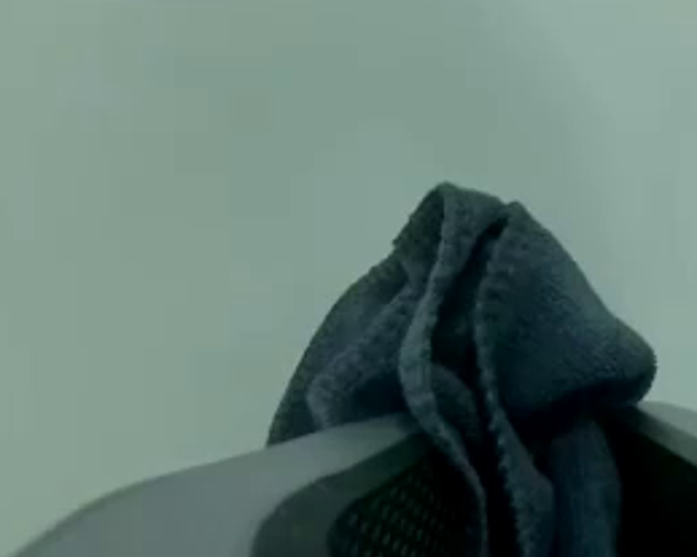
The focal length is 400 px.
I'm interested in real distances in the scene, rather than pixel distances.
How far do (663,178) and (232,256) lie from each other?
28.3 cm

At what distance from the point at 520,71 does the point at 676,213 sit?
192 millimetres

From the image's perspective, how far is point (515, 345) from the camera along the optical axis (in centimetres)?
8.3

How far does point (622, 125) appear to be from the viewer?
203 mm

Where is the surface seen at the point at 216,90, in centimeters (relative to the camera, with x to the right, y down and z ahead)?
(-4.2, -5.3, 12.0)

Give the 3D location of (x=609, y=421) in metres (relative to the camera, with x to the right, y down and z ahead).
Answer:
(0.056, 0.036, 0.079)

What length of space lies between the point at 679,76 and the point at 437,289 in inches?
13.32

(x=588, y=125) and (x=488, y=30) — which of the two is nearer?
(x=488, y=30)

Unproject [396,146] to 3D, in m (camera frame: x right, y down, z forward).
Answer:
(0.016, -0.048, 0.145)

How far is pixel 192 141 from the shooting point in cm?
11.9

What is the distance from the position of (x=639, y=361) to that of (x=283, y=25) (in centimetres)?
14.4

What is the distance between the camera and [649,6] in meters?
0.214

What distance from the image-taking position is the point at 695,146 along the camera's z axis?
0.252m

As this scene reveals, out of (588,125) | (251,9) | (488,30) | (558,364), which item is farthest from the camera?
(588,125)

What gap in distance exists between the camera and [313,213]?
0.443ft

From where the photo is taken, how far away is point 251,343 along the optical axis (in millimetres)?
130

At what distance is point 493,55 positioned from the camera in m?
0.159

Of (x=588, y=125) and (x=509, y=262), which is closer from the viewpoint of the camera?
(x=509, y=262)

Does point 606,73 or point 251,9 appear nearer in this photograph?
point 251,9

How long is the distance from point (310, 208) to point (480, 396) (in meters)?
0.080

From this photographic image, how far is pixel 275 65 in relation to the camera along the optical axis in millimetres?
126

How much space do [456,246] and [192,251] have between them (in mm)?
75

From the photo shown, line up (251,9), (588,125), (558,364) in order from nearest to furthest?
1. (558,364)
2. (251,9)
3. (588,125)
